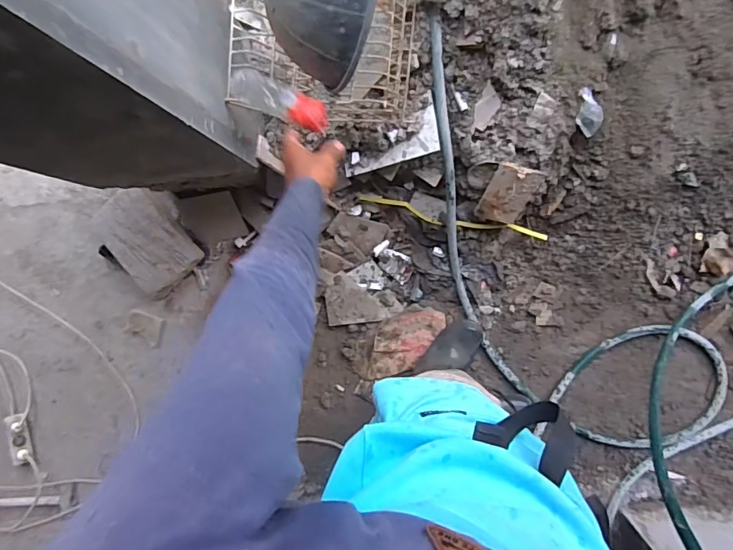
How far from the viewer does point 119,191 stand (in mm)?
1465

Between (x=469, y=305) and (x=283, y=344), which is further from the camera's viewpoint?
(x=469, y=305)

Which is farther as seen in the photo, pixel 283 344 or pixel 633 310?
pixel 633 310

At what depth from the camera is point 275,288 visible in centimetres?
46.6

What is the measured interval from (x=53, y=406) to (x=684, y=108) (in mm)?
2011

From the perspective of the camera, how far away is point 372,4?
2.297 ft

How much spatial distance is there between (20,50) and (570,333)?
132.5 cm

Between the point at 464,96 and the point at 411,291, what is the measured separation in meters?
0.58

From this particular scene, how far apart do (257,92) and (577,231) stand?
2.845ft

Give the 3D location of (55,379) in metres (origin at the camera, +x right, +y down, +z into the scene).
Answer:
(-1.035, 0.349, 1.628)

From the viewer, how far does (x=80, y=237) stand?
5.155 feet

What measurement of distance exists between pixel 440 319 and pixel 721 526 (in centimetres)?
82.8

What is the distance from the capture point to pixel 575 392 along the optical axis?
1.36 m

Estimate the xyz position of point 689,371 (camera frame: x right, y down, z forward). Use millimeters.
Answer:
(888, 266, 1343)

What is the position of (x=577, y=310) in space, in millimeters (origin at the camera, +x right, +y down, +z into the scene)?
(586, 98, 1355)

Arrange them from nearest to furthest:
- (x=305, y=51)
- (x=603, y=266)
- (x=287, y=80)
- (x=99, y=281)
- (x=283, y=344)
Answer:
1. (x=283, y=344)
2. (x=305, y=51)
3. (x=287, y=80)
4. (x=603, y=266)
5. (x=99, y=281)

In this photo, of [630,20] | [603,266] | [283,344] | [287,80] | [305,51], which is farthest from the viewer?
[603,266]

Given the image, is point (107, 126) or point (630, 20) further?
point (630, 20)

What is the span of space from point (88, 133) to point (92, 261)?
879 mm

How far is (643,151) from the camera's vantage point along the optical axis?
1135 millimetres

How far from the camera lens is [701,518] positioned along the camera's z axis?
1.21 metres

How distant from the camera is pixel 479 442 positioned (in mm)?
437

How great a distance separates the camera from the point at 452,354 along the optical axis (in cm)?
138.0
